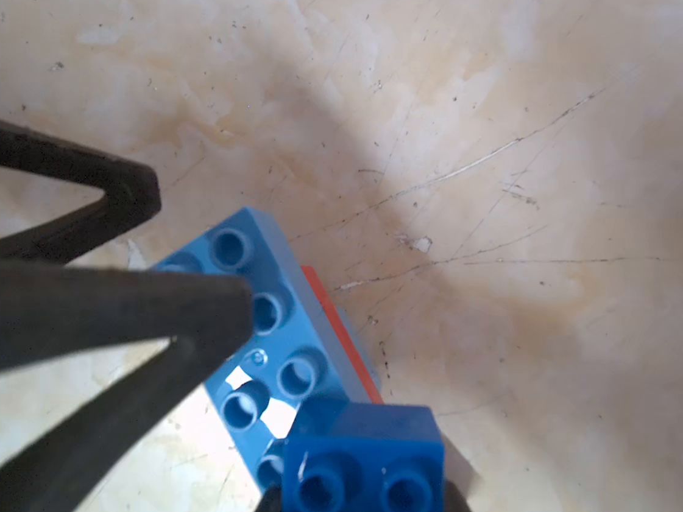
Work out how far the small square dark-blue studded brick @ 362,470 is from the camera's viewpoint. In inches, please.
3.1 in
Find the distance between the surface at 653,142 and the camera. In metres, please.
0.167 m
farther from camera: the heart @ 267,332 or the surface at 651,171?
the surface at 651,171
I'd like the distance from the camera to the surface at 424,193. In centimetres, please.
17.0 cm
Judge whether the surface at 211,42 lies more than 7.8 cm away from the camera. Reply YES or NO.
YES
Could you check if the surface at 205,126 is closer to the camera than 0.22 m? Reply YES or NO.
YES
